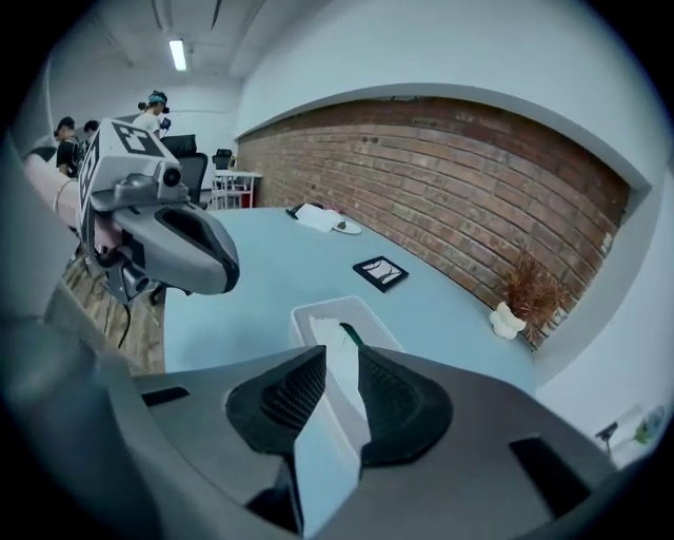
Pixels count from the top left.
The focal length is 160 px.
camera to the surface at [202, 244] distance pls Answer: ~0.106 m
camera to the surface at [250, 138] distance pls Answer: ~2.240 m
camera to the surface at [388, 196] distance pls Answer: ~0.711 m
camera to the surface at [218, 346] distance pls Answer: ~0.188 m
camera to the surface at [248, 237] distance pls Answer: ~0.455 m
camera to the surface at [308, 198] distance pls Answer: ~1.195 m
